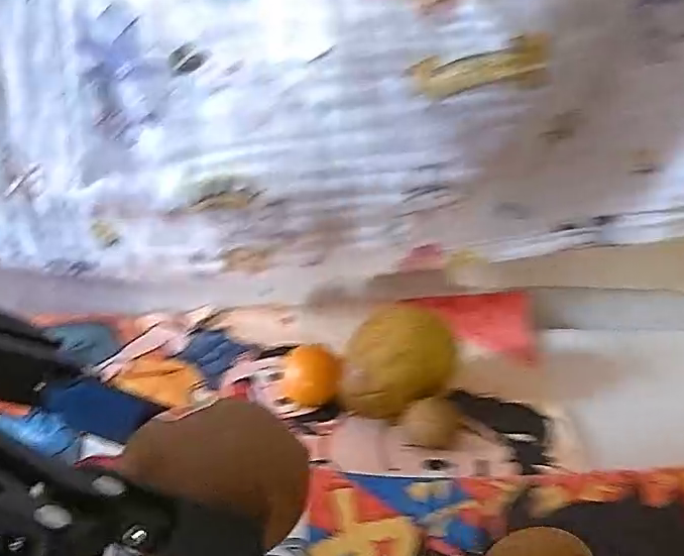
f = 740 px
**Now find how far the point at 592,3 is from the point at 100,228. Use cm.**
About 28.2 cm.

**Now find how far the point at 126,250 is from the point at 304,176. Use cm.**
About 11.0 cm.

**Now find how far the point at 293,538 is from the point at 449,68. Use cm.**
About 23.0 cm.

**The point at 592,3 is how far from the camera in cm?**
About 34.7 cm.

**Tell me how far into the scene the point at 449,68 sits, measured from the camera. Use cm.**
About 36.0 cm.

